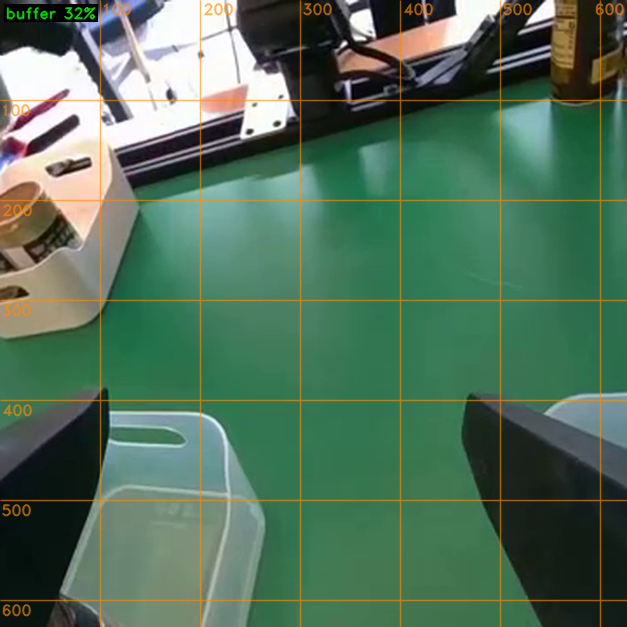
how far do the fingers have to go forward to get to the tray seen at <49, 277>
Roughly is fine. 35 centimeters
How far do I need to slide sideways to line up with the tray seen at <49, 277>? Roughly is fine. 16 centimeters to the left
